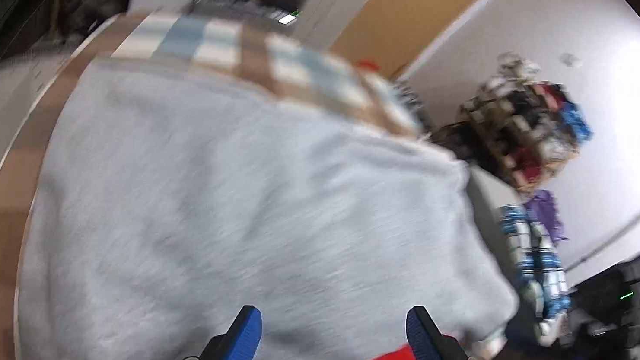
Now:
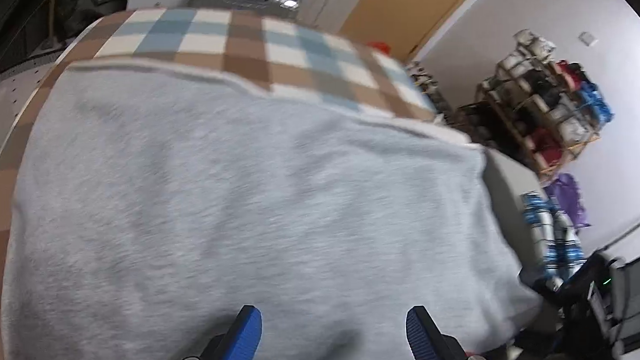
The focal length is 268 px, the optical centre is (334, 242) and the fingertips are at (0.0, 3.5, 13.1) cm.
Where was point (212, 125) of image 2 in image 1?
[232, 131]
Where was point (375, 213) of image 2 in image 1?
[375, 218]
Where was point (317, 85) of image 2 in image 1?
[320, 101]
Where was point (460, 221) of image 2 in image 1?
[445, 228]
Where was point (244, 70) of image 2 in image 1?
[256, 81]
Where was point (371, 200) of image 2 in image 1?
[372, 206]
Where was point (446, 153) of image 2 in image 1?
[432, 168]
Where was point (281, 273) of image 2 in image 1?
[299, 265]
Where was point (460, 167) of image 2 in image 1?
[444, 181]
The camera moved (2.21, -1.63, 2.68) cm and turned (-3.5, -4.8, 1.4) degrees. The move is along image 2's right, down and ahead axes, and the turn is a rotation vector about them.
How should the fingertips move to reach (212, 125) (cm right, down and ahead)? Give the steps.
Same point in image 1: (232, 131)
Lens distortion: too large to triangulate
Depth by eye ≈ 13.2 cm
Right of the camera ≈ -7.1 cm
Down from the camera ≈ -6.8 cm
Offset = (right, down, depth) − fingertips = (-7.1, -6.8, 13.2) − (0.0, 3.5, 13.1) = (-7.1, -10.3, 0.1) cm
Between the fingers? no
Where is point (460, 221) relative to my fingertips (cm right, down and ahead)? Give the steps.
Same point in image 1: (445, 228)
Lens distortion: too large to triangulate
Depth by eye ≈ 21.6 cm
Right of the camera ≈ 11.1 cm
Down from the camera ≈ -1.8 cm
Offset = (right, down, depth) − fingertips = (11.1, -1.8, 21.6) − (0.0, 3.5, 13.1) = (11.1, -5.3, 8.5) cm
Between the fingers? no
